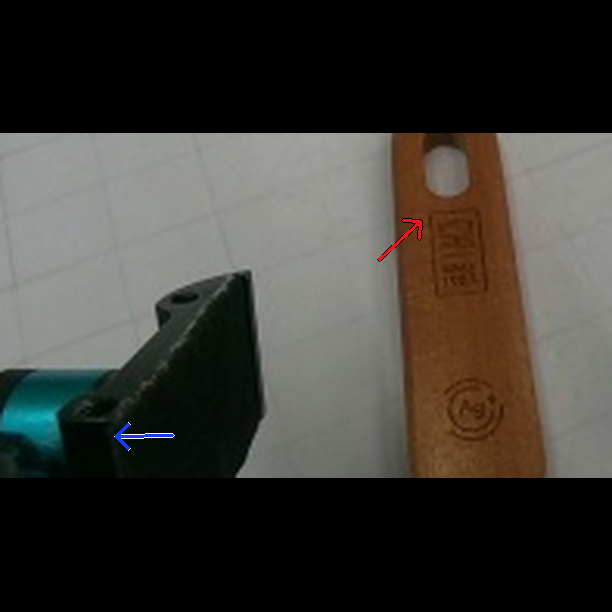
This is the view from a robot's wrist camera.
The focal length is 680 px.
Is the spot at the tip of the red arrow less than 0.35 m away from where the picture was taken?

yes

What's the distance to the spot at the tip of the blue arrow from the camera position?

The spot at the tip of the blue arrow lies at roughly 0.068 m from the camera.

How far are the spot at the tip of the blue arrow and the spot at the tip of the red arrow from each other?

The spot at the tip of the blue arrow and the spot at the tip of the red arrow are 0.091 m apart.

